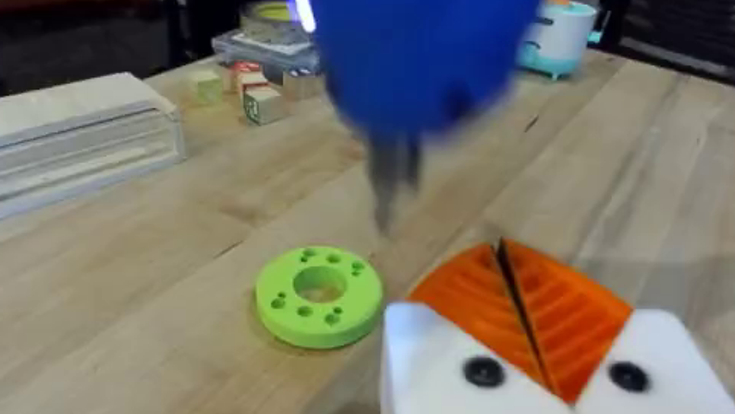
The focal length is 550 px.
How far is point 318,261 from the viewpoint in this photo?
0.405m

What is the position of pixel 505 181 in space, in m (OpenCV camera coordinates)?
(0.138, -0.025, 0.556)

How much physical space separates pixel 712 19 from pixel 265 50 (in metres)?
1.313

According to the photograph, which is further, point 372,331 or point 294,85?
point 294,85

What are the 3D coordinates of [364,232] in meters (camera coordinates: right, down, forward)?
(-0.003, 0.022, 0.470)

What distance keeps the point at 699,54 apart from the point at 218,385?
5.309ft

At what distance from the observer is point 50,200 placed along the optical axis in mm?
468

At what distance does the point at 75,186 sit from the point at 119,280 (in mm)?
127

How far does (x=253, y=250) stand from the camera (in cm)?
44.0

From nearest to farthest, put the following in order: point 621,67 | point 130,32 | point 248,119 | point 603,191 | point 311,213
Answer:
point 311,213, point 603,191, point 248,119, point 621,67, point 130,32

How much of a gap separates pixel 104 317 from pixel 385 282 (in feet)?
0.655

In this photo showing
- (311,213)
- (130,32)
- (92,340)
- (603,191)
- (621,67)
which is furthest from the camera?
(130,32)

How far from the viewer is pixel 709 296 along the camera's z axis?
0.439m

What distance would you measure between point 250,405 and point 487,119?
463mm

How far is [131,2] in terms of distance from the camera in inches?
141.44

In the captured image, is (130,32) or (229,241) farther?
(130,32)

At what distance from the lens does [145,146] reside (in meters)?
0.528

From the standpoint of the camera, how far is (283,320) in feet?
1.164

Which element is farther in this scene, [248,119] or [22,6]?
[22,6]

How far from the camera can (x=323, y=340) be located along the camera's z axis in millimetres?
354

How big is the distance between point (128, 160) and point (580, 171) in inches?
17.75

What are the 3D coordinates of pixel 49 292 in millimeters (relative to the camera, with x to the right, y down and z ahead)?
(-224, 61, 386)

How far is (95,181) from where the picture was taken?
0.488m
